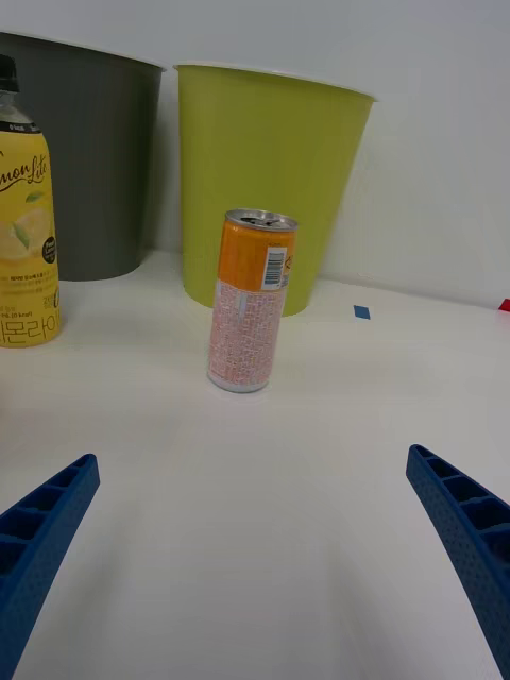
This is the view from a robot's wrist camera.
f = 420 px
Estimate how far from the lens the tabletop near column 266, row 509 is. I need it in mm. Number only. 237
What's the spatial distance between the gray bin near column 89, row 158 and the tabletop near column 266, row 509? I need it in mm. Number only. 370
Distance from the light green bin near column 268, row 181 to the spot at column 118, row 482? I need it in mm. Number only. 288
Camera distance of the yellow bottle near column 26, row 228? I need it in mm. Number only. 302
